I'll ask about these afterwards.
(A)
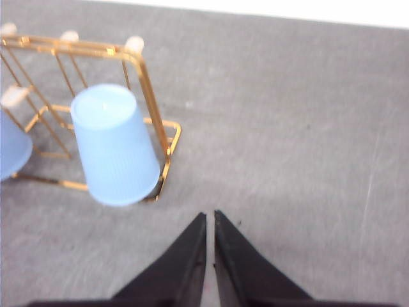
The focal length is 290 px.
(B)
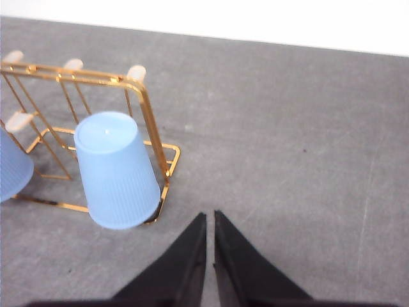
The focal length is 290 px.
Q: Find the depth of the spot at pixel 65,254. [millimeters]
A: 346
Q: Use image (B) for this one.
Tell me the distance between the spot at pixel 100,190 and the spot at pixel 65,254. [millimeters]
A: 126
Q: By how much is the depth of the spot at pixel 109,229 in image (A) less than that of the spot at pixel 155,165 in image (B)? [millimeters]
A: 80
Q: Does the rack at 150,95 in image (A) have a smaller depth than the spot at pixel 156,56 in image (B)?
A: yes
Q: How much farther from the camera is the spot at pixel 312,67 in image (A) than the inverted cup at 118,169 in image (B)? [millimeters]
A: 238
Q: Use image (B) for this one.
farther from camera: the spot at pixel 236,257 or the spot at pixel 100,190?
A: spot at pixel 100,190
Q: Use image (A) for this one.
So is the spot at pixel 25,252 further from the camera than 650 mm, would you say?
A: no
